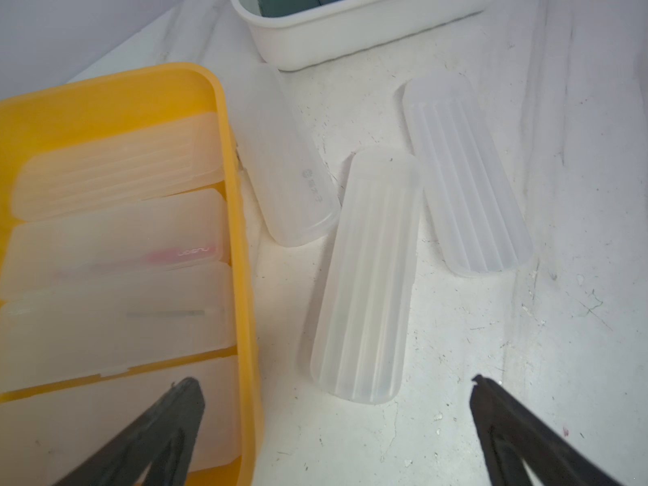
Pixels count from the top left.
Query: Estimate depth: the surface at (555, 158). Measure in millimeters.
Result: about 271 mm
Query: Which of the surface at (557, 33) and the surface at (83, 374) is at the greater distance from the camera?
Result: the surface at (557, 33)
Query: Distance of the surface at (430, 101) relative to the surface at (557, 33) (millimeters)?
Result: about 196 mm
